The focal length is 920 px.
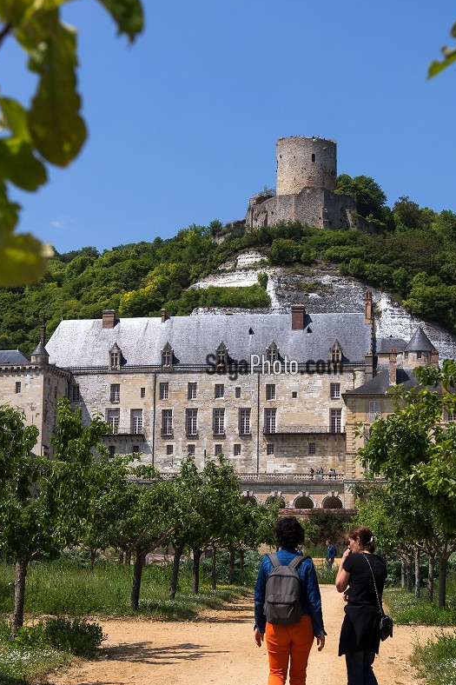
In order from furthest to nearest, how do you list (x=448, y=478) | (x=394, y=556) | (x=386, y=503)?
1. (x=394, y=556)
2. (x=386, y=503)
3. (x=448, y=478)

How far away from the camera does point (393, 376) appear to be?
64.3 meters

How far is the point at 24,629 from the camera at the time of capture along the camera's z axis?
12790mm

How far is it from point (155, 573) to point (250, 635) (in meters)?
13.2

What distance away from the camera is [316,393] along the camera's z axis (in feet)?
228

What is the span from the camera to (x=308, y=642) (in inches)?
297

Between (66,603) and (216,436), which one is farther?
(216,436)

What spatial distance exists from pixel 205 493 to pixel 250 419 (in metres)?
46.6

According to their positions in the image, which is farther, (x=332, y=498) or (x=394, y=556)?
(x=332, y=498)

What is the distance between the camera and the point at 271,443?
69804mm

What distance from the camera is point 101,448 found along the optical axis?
18.1m

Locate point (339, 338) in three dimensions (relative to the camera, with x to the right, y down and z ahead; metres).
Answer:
(8.72, -0.29, 71.94)

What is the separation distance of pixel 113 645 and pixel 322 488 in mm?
51844

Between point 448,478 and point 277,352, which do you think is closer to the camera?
point 448,478

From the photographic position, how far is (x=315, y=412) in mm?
69449

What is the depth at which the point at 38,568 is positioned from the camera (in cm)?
2528

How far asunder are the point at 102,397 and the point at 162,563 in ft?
121

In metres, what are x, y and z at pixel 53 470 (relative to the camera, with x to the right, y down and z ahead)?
(-2.68, 1.98, 14.33)

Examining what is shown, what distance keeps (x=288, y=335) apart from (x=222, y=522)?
48.4 meters

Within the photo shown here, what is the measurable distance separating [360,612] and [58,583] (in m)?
13.4

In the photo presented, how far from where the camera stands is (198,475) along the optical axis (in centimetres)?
2636

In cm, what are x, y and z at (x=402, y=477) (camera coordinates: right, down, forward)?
(244, 189, 1275)

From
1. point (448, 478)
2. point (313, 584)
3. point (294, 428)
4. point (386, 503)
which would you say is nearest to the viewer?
point (313, 584)
